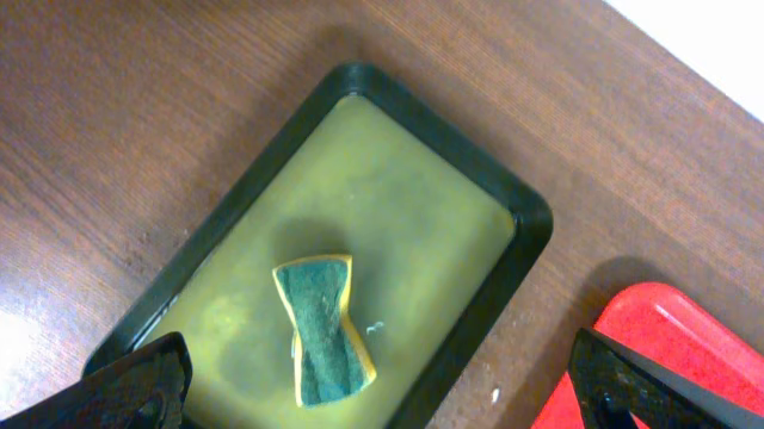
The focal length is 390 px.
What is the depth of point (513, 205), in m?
0.299
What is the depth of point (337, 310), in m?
0.256
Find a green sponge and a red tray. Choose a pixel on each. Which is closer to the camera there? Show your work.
Green sponge: at (336, 371), depth ≈ 24.9 cm
Red tray: at (653, 321), depth ≈ 31.5 cm
Depths: 24.9 < 31.5
Answer: green sponge
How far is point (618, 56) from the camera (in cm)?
34.6
